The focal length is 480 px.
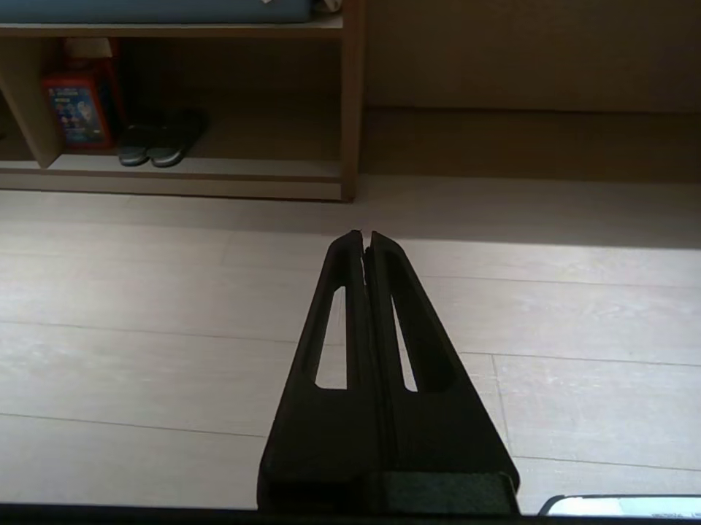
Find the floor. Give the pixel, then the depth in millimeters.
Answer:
[74, 350], 878 millimeters

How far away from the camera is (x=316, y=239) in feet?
3.675

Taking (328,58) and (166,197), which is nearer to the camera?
(166,197)

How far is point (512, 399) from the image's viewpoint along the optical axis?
2.747 ft

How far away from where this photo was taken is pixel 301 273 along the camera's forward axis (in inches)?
41.18

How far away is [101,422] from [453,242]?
0.815 metres

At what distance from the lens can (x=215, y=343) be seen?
904 mm

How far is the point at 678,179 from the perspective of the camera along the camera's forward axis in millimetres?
1306

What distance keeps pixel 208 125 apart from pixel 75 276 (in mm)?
588

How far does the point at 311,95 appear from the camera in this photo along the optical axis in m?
1.495

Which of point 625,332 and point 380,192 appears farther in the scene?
point 380,192

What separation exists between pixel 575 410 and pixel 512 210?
545mm

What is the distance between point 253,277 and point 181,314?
171 mm

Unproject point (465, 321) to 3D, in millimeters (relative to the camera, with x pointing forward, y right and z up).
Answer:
(960, 228, -118)

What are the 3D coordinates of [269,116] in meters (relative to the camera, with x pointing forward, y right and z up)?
(1.406, -0.243, 0.437)

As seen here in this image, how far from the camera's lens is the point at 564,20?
1383mm

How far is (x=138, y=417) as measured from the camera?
0.785 metres

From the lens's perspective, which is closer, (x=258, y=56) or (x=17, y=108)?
(x=17, y=108)
